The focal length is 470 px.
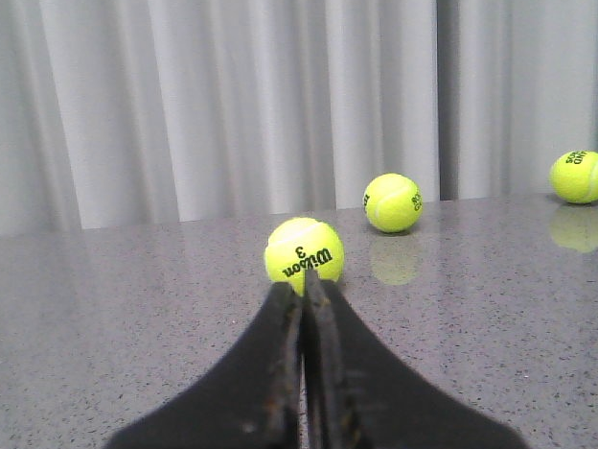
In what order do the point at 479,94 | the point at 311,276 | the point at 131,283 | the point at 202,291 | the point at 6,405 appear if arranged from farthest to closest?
the point at 479,94, the point at 131,283, the point at 202,291, the point at 6,405, the point at 311,276

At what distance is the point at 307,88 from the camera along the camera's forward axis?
642 mm

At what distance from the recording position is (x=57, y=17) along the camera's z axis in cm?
59.6

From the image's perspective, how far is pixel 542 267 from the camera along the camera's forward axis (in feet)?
1.366

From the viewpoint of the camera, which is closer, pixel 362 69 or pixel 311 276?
pixel 311 276

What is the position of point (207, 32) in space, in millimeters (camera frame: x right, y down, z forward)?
(-123, -259, 627)

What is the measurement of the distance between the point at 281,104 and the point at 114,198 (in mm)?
276

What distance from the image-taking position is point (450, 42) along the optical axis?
0.608m

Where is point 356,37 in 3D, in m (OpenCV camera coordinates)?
(0.075, -0.244, 0.607)

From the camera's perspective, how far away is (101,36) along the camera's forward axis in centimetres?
62.2

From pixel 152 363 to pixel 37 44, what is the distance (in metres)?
0.509

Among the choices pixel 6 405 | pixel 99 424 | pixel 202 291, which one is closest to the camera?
pixel 99 424

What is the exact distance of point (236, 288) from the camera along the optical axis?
43.5 cm

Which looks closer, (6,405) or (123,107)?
(6,405)

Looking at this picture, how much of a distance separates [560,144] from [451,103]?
16.0 centimetres

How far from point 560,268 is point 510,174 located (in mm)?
299

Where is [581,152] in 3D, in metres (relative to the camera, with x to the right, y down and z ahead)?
(0.343, -0.088, 0.572)

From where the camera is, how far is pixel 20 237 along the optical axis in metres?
0.682

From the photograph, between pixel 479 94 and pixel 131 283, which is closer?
pixel 131 283

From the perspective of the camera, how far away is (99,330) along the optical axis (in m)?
0.383

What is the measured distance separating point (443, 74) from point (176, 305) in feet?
1.502

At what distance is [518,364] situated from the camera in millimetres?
290

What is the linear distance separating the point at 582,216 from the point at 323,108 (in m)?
0.340
